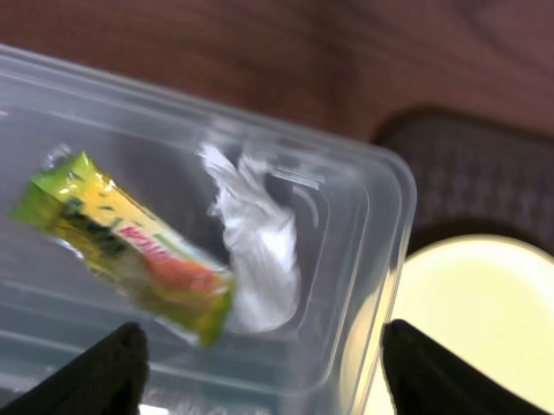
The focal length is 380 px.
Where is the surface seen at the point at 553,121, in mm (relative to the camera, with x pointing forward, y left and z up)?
(280, -202, 63)

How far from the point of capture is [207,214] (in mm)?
253

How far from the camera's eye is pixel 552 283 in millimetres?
267

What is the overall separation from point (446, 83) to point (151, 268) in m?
0.239

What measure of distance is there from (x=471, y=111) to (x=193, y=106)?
0.650 ft

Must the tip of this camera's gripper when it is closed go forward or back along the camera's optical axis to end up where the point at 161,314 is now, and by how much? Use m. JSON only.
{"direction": "forward", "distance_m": 0.127}

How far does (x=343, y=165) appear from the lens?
10.15 inches

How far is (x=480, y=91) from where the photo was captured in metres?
0.276

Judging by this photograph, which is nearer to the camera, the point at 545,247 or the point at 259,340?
the point at 259,340

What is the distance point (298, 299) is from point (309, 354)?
4.0 cm

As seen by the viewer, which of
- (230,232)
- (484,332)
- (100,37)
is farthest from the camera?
(484,332)

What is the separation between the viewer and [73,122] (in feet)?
0.801

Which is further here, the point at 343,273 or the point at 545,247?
the point at 545,247

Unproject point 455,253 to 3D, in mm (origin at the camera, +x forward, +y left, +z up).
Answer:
(258, -121, -31)

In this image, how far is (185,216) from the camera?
0.251 m

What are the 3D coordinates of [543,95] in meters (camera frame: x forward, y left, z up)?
(0.281, -0.195, 0.083)

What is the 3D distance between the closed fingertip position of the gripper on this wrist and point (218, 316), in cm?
13.9

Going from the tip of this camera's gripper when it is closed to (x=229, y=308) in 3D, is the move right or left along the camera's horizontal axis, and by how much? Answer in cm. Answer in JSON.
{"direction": "left", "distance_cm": 2.5}

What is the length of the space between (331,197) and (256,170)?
55mm

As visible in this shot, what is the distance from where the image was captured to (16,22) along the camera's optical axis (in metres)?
0.243

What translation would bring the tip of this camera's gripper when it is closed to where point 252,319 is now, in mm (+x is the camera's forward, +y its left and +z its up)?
(145, 11, -38)

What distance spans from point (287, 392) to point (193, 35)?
0.255m

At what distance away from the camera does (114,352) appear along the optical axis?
0.276ft

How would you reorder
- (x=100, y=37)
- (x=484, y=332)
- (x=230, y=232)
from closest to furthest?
(x=230, y=232)
(x=100, y=37)
(x=484, y=332)

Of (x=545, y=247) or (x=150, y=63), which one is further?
(x=545, y=247)

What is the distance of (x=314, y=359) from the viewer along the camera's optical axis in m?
0.256

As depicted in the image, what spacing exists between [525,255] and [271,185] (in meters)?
0.180
